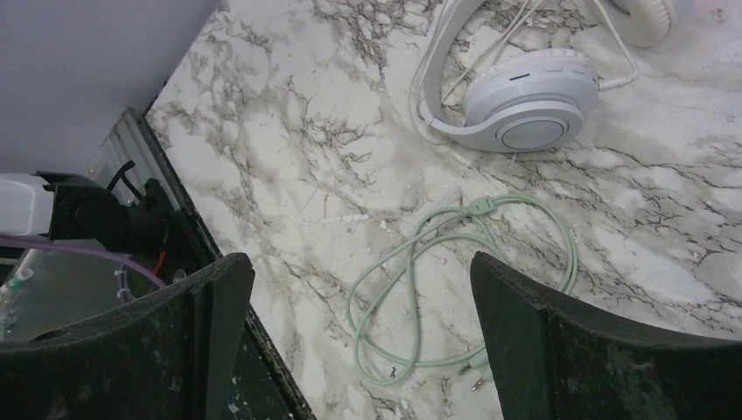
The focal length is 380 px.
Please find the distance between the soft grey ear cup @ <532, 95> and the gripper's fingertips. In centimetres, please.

17.4 centimetres

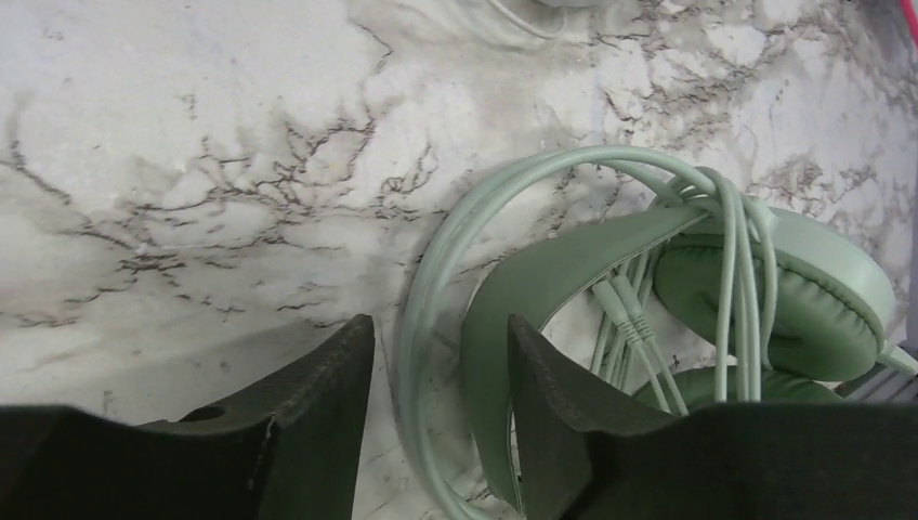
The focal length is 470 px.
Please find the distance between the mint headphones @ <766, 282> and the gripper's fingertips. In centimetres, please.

13.7 centimetres

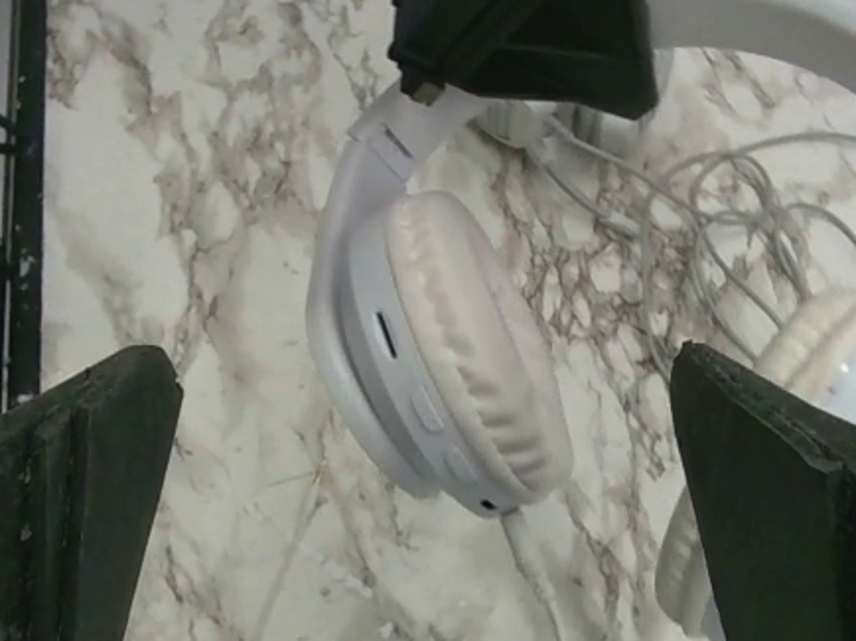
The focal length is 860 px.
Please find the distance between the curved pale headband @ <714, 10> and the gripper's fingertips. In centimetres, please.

15.6 centimetres

